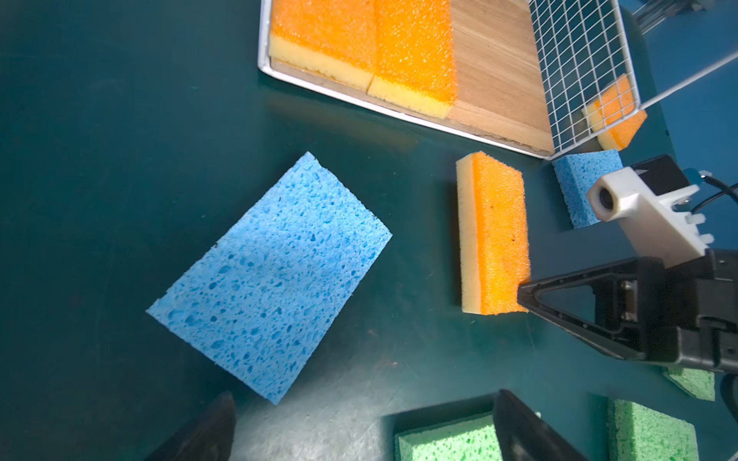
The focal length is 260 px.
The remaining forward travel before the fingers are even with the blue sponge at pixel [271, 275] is 63mm.
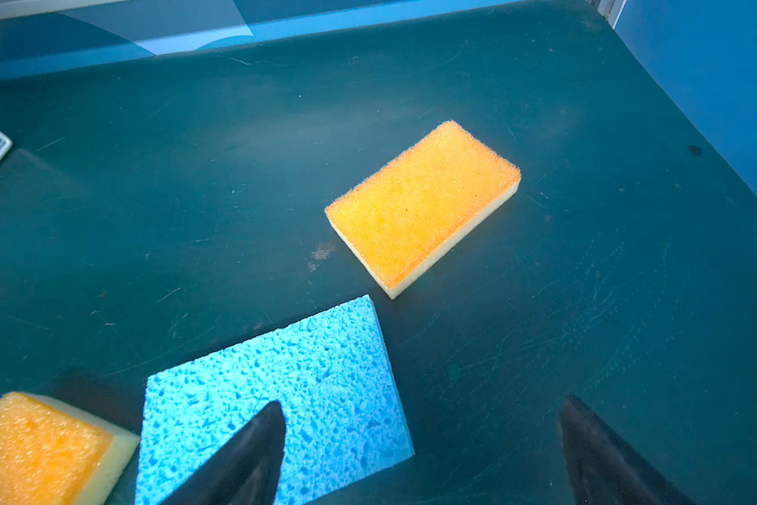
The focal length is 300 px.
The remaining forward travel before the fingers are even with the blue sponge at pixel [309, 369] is 48mm.
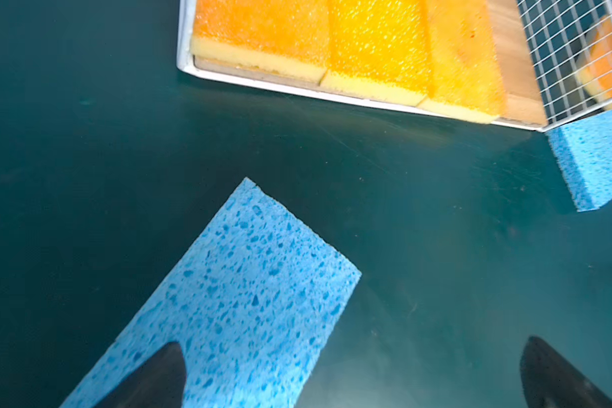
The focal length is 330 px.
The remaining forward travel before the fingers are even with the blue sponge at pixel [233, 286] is 49mm.
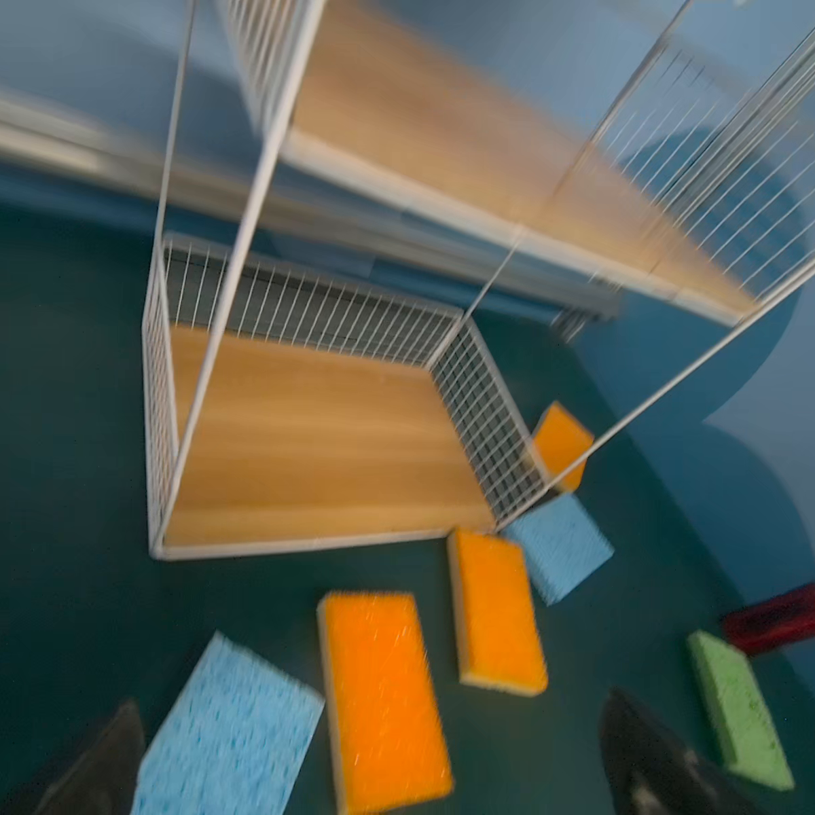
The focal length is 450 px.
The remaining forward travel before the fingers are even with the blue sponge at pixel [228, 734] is 95mm.
